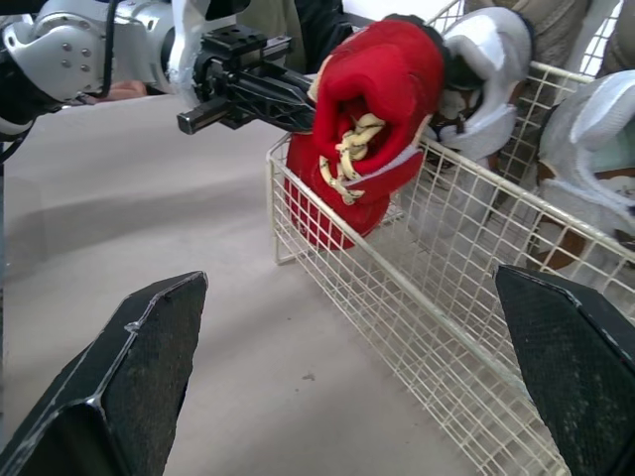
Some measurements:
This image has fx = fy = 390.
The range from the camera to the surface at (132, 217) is 14.6in.
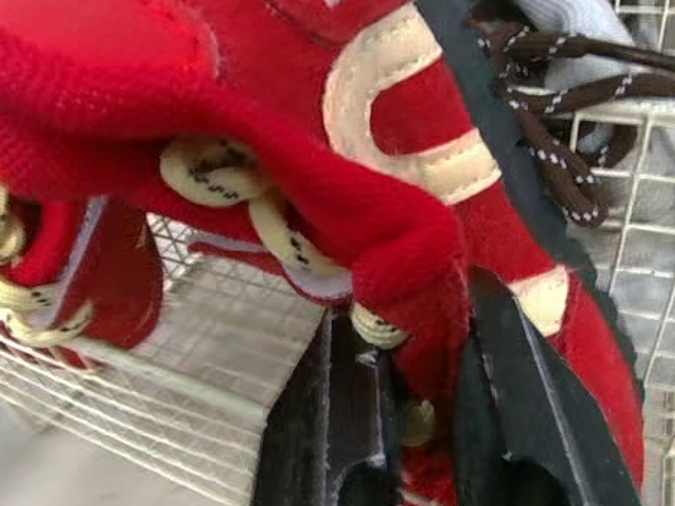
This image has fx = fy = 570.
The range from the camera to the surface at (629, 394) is 4.7in.
